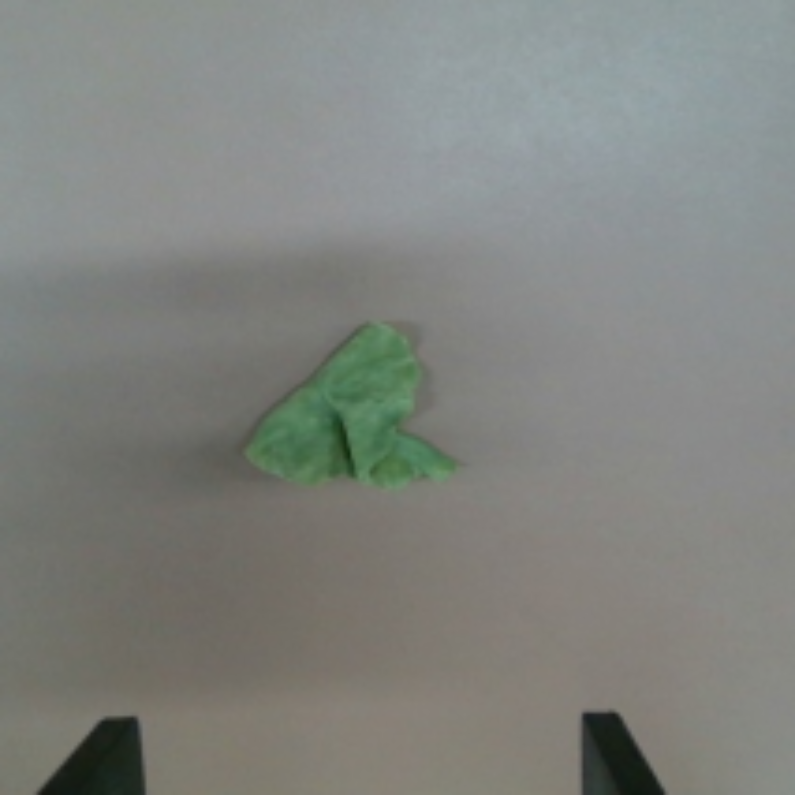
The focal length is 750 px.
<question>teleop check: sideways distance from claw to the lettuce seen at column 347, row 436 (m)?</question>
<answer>Left by 0.026 metres.</answer>
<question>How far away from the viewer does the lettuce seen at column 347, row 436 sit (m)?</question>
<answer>Around 0.460 metres.</answer>
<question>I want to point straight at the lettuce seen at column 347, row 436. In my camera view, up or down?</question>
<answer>Up.</answer>
